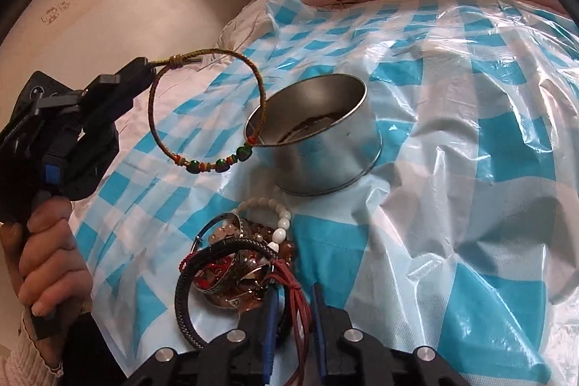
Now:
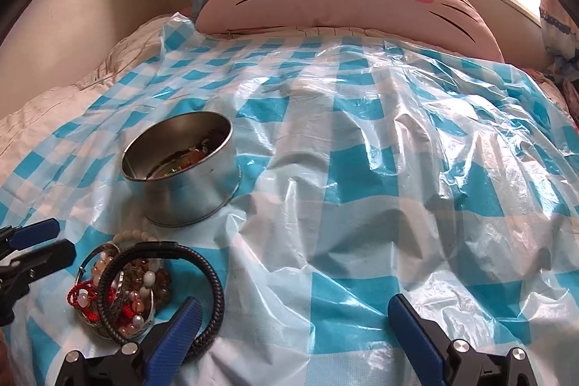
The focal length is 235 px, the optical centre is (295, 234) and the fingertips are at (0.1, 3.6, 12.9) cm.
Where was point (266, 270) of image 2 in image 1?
[408, 255]
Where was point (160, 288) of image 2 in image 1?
[284, 261]
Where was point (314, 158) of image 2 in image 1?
[461, 126]
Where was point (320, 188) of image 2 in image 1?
[471, 161]
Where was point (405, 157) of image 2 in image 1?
[557, 132]
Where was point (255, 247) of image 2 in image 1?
[399, 226]
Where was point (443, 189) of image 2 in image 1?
out of view
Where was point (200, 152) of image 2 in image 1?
[334, 118]
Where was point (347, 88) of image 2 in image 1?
[480, 50]
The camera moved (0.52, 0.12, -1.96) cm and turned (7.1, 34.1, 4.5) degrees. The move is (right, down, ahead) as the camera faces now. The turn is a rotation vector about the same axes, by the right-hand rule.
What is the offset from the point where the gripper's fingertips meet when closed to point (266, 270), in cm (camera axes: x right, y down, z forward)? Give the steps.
Same point in image 1: (408, 255)
Lens distortion: small
Corrected for the turn = (408, 255) rotated by (-7.1, -34.1, -4.5) degrees = (263, 279)
Shift in y = 279 − 270 = 9 px, too small to triangulate
Depth by eye ≈ 13.9 cm
Right of the camera = (x − centre x) × depth / focal length = (266 − 295) × 13.9 / 235 = -1.7 cm
Down from the camera = (y − centre y) × depth / focal length = (270 − 234) × 13.9 / 235 = 2.1 cm
From the fingertips = (right, down, depth) − fingertips = (-1.7, 2.1, 13.9) − (0.1, 3.6, 12.9) = (-1.8, -1.5, 1.0) cm
Would closing now pinch that exact spot? maybe
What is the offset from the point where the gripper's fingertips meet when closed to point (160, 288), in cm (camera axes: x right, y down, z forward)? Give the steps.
Same point in image 1: (284, 261)
Lens distortion: too large to triangulate
Depth by eye ≈ 12.7 cm
Right of the camera ≈ -8.4 cm
Down from the camera ≈ 3.4 cm
From the fingertips = (right, down, depth) − fingertips = (-8.4, 3.4, 12.7) − (0.1, 3.6, 12.9) = (-8.5, -0.2, -0.2) cm
Would closing now pinch that exact spot? no
